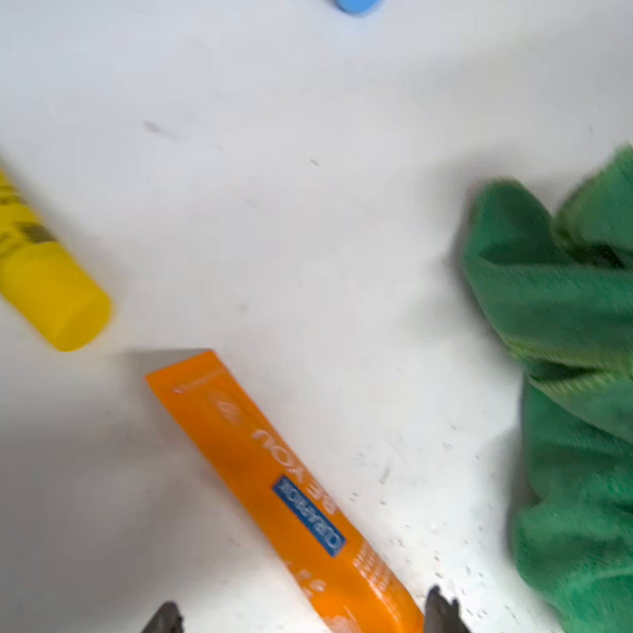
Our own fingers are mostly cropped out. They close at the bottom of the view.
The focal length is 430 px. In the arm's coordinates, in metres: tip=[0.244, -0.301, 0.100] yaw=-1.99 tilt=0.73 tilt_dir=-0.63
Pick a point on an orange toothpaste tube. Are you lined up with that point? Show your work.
Orange toothpaste tube: at (286, 513)
Where the gripper would land if lowered straight down: (260, 554)
Offset right in the image: about 0.007 m
Offset up in the image: about 0.016 m
Image right, in the arm's axes = (cos(yaw), sin(yaw)) = (cos(-1.99), sin(-1.99)) = (-0.407, -0.913)
Image up, in the arm's axes = (-sin(yaw), cos(yaw)) = (0.913, -0.407)
Move = offset right * image right + offset up * image up = 0.007 * (-0.407, -0.913) + 0.016 * (0.913, -0.407) = (0.012, -0.013) m
New position = tip + move = (0.244, -0.301) + (0.012, -0.013) = (0.256, -0.314) m
Length of the move = sqrt(0.012^2 + (-0.013)^2) = 0.018 m
Lined up (within 0.02 m)? 0.018 < 0.02, so yes
